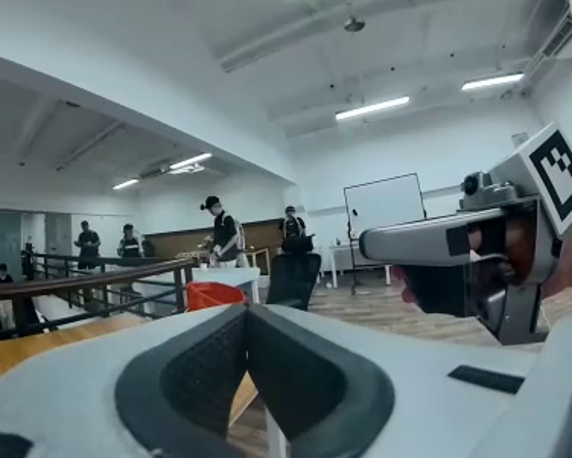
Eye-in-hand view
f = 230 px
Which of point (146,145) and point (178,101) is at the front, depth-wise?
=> Point (178,101)
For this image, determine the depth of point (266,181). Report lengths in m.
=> 5.74 meters
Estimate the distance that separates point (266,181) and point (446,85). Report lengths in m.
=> 4.60 meters
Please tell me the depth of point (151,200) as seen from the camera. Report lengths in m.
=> 6.51 meters
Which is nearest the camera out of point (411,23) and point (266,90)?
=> Point (411,23)
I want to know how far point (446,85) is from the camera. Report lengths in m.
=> 3.80 meters
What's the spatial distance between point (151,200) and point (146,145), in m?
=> 2.51 meters
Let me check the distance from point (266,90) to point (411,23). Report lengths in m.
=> 2.50 meters
